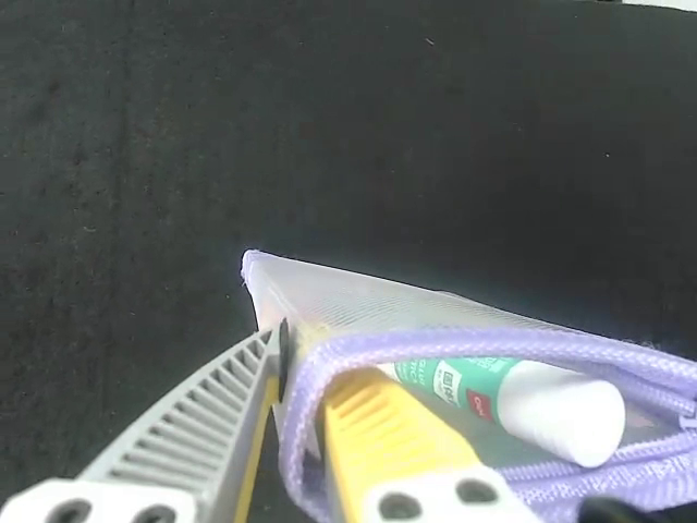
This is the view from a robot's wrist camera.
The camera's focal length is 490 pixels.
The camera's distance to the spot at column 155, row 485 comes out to 0.08 m.
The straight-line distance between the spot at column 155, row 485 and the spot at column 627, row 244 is 0.35 m.
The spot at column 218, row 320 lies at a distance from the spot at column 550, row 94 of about 0.29 m.
